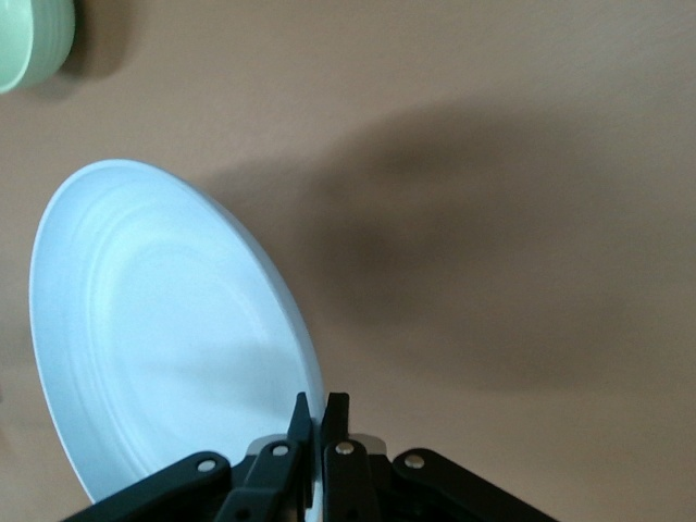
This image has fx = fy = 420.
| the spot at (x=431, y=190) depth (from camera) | 0.27 metres |
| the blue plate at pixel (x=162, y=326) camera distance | 0.21 metres |
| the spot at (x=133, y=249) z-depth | 0.21 metres |
